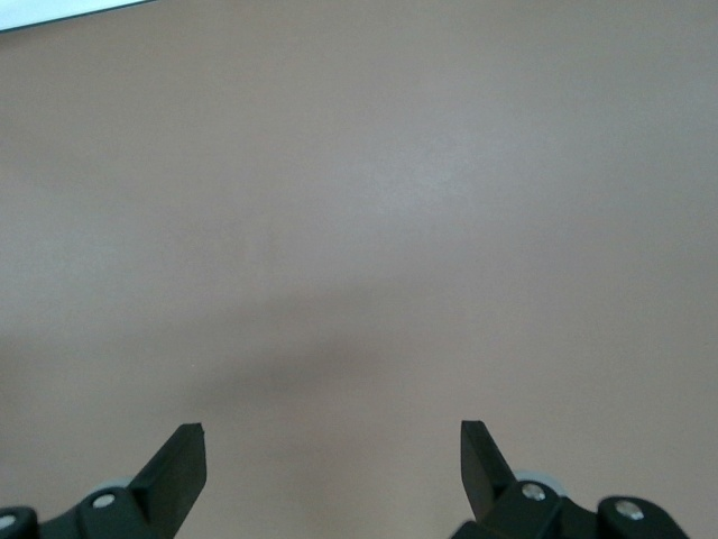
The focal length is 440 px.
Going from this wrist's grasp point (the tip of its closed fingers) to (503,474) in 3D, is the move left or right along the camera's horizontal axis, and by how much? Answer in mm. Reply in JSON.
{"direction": "right", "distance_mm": 49}

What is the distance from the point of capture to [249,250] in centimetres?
62.9

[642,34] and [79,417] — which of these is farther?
[79,417]

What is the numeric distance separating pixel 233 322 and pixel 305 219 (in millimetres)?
186

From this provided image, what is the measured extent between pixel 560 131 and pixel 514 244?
0.17m

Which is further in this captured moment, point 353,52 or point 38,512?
point 38,512

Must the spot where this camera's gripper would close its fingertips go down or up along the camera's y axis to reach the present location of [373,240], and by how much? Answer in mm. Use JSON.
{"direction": "up", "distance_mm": 103}

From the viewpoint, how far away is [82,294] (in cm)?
63.8

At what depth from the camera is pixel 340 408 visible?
645mm

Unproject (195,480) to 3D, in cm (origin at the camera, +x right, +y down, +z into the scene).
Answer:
(-5.5, 6.9, 14.2)

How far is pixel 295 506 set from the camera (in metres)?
0.66

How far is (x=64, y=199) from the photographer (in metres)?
0.63

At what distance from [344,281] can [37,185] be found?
468 millimetres

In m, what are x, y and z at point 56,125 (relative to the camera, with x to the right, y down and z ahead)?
(-0.437, -0.209, 0.616)

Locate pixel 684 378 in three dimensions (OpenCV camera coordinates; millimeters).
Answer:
(469, 156, 624)

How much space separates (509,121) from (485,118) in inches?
1.35

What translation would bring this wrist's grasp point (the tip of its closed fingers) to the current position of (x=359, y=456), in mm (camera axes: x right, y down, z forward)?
(7, 219, 487)

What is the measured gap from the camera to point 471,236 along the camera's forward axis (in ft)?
2.02

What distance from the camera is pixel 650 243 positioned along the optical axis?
23.85 inches

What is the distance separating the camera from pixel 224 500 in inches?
26.02

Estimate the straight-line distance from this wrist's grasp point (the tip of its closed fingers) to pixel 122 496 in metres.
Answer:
0.07

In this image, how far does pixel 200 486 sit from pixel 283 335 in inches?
19.42

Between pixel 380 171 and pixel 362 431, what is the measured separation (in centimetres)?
38.3

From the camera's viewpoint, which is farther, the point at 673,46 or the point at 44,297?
the point at 44,297

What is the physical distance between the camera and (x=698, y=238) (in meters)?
0.60
